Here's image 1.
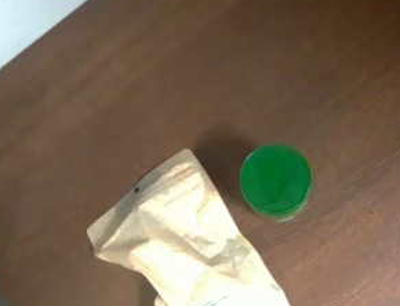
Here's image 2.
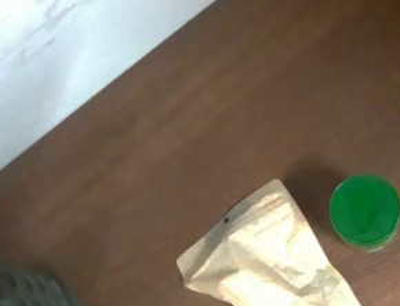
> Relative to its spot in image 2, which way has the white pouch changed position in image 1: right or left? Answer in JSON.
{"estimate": "left"}
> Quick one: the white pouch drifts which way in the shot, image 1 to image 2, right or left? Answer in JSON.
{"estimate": "right"}
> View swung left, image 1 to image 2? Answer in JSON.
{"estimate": "yes"}
